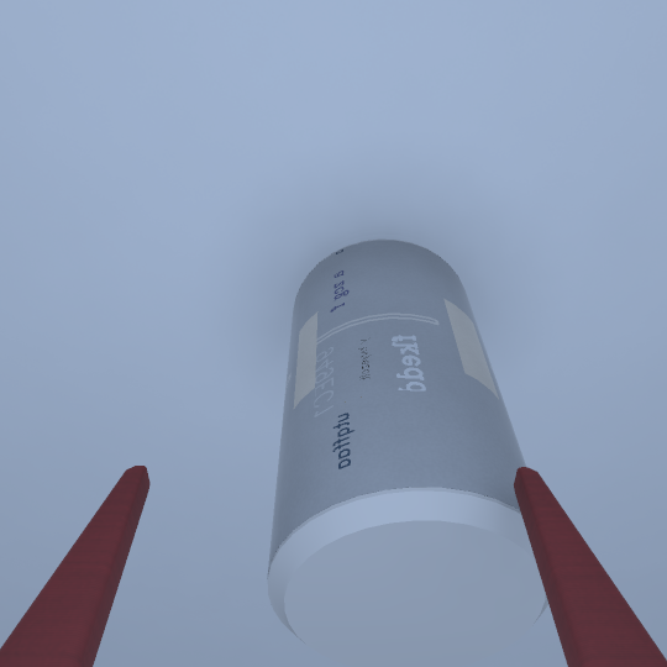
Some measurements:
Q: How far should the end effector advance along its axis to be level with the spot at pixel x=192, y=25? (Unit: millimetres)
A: 114 mm
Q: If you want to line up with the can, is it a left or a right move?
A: Right
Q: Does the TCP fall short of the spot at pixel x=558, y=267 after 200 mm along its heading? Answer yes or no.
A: No
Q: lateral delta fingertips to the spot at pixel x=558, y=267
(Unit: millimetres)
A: 83 mm right
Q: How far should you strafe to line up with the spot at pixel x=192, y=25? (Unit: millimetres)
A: 41 mm left
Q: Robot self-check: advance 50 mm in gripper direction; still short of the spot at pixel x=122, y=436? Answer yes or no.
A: Yes
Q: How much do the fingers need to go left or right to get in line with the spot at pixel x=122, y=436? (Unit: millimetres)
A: 93 mm left
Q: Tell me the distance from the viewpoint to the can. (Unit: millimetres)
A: 129 mm
